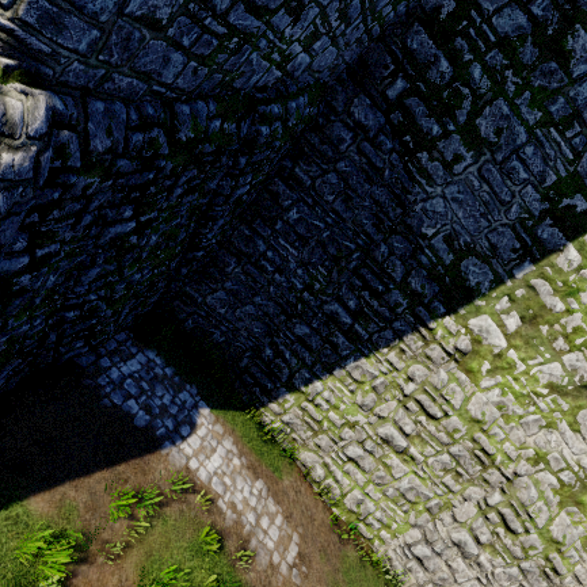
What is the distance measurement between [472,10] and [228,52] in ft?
21.3

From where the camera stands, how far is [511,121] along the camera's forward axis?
9685mm

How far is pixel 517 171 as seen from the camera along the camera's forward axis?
9.90 meters

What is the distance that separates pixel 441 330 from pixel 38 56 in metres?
9.80

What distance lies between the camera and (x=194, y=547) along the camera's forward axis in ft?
24.8

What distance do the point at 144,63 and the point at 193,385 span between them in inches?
292

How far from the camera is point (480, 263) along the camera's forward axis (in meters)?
10.5

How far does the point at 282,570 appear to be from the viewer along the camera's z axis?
889 centimetres

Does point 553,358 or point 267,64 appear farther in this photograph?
point 553,358

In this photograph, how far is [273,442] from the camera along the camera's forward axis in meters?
11.4

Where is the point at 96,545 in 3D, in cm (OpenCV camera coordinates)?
(-309, 397, 639)

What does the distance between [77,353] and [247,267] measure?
442cm

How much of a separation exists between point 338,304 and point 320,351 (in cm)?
133

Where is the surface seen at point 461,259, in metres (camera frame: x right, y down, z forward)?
(3.99, -0.76, 10.60)

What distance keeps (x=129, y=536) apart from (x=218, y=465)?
267cm

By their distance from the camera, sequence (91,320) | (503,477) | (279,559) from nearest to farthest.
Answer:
(91,320) < (279,559) < (503,477)

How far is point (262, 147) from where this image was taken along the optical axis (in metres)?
7.84

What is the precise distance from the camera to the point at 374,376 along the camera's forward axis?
11262mm

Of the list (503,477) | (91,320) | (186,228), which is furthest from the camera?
(503,477)

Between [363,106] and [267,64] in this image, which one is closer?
[267,64]

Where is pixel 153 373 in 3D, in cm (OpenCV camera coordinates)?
(-312, 181, 943)

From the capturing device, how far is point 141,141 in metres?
5.08

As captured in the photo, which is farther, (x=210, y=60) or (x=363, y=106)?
(x=363, y=106)
